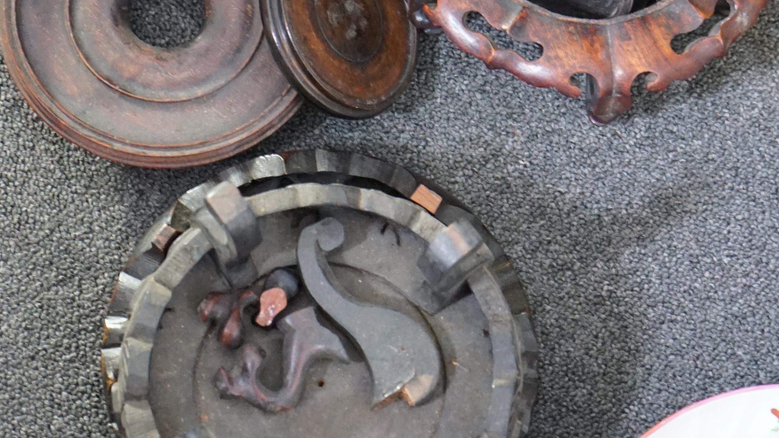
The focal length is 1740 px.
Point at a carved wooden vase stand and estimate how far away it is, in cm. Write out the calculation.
Position in the image: (319, 365)
Opposite edges: (110, 407), (530, 323)
Span in the image = sqrt((530 - 110)**2 + (407 - 323)**2) = 428 px
Physical span ~ 15.8 cm
Distance = focal length * physical span / span in the image = 1740 * 15.8 / 428 = 64.2 cm
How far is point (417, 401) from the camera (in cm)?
64.1
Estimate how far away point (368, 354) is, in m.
0.64
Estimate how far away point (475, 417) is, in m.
0.65
